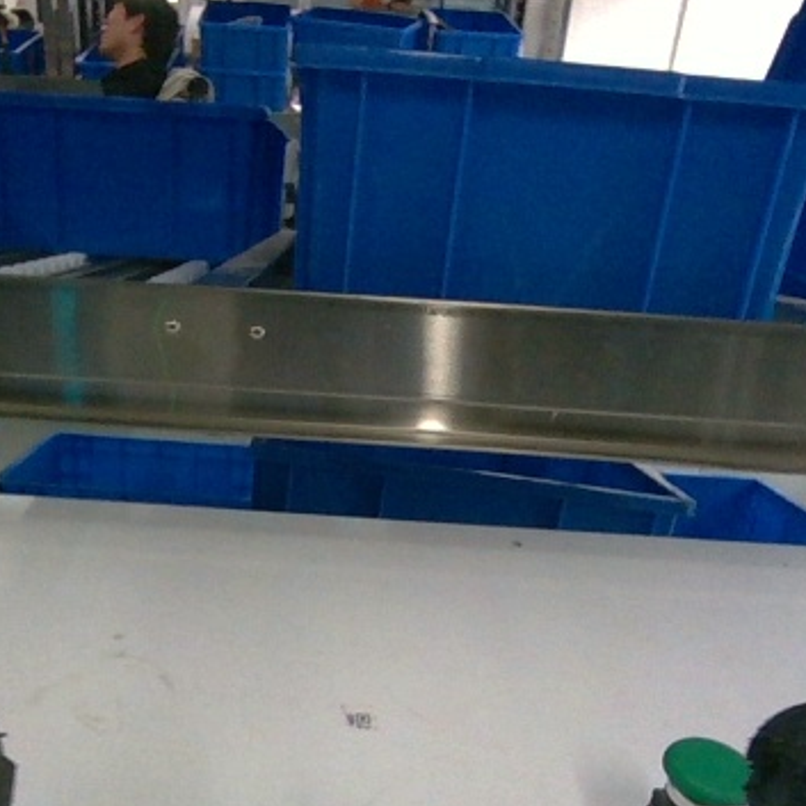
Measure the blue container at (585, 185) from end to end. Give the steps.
Physical size ~ 31.8 cm
Opposite edges: (301, 167), (802, 200)
Apparent size = sqrt((802 - 301)**2 + (200 - 167)**2) = 502 px
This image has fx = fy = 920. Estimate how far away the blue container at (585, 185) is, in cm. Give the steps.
Distance from the camera = focal length * physical size / apparent size = 920 * 31.8 / 502 = 58.3 cm
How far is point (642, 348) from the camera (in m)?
0.586
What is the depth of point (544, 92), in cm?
55.3
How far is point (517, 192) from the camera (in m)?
0.578
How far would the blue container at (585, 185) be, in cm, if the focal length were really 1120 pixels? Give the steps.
Distance from the camera = focal length * physical size / apparent size = 1120 * 31.8 / 502 = 70.9 cm
